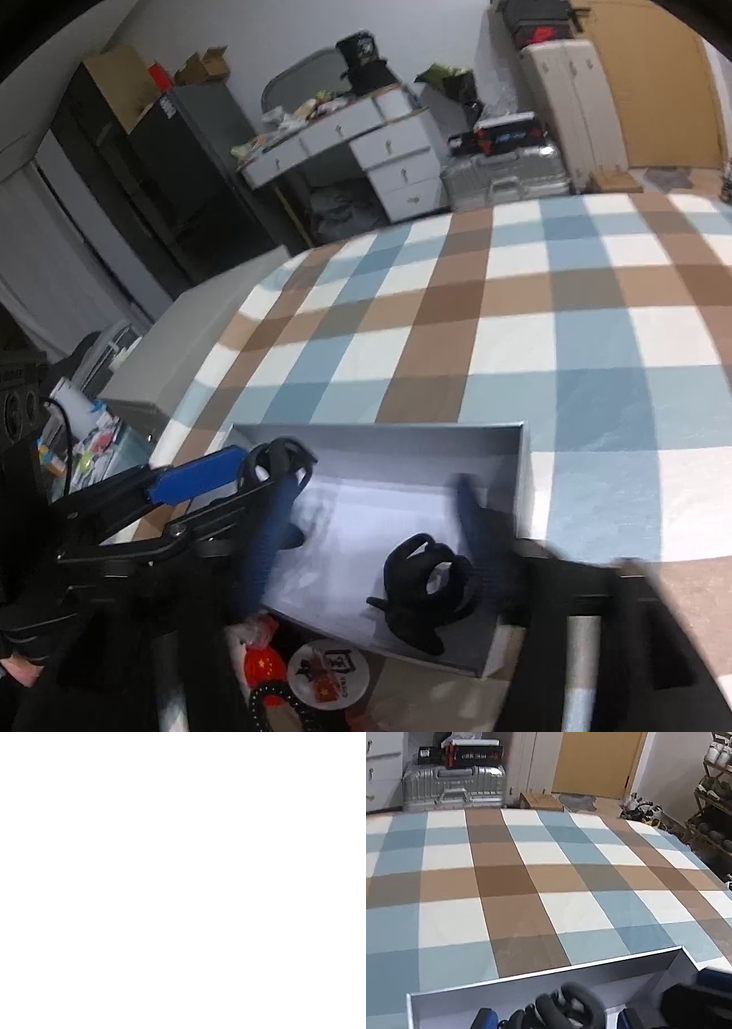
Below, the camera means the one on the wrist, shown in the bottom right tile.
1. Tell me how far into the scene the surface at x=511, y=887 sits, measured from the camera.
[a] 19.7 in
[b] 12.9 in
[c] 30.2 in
b
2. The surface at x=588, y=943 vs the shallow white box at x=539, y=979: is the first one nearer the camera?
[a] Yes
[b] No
b
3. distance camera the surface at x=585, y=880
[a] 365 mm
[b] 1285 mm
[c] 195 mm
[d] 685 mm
a
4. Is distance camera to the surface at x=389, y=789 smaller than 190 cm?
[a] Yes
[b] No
a
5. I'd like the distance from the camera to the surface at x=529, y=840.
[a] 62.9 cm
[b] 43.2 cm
b
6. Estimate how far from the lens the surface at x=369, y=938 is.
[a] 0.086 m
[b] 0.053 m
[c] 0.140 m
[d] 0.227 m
d
